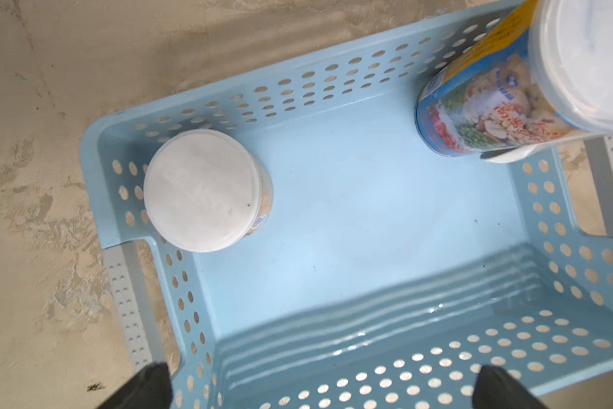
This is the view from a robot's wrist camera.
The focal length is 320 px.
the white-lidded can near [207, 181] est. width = 6.6 cm.
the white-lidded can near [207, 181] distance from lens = 18.1 cm.
